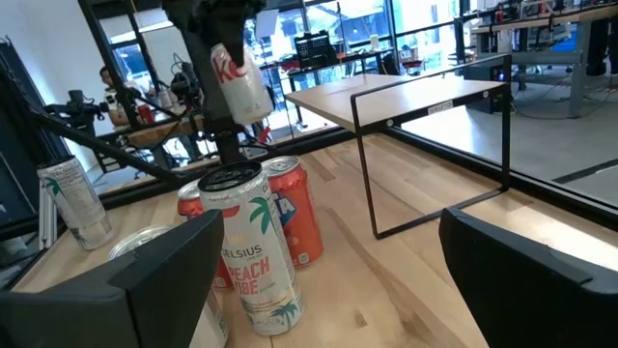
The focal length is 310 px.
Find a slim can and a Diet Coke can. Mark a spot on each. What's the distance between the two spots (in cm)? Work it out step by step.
Slim can: pixel (65, 182), depth ~ 52.7 cm
Diet Coke can: pixel (238, 78), depth ~ 46.5 cm
Offset across the image ~ 34.7 cm
Depth offset = 52.7 - 46.5 = 6.2 cm
Distance = sqrt(offset across the image**2 + depth offset**2) = sqrt(34.7**2 + 6.2**2) = 35.2 cm
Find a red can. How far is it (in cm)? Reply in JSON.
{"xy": [286, 173], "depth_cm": 32.9}
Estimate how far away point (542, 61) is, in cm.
254.9
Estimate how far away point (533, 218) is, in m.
0.360
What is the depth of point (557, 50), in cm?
262.0
